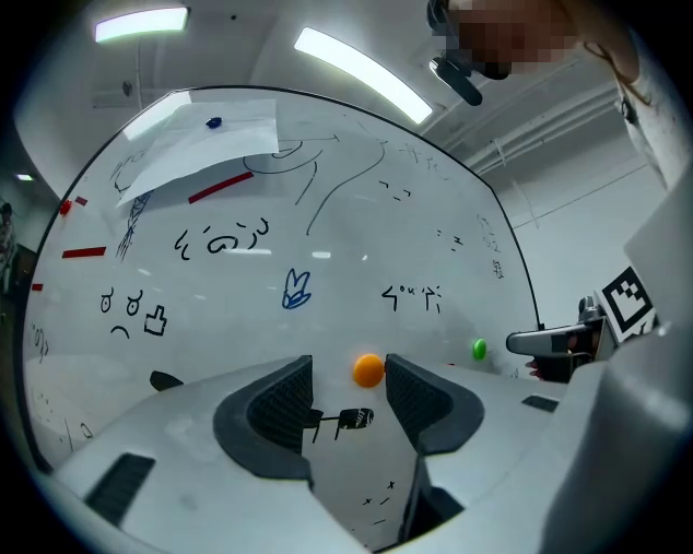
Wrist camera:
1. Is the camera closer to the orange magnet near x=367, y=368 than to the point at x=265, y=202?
Yes.
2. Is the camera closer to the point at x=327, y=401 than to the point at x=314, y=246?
Yes.
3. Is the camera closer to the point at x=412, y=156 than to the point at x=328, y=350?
No.
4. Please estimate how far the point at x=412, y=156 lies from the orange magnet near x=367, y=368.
~42.2 centimeters
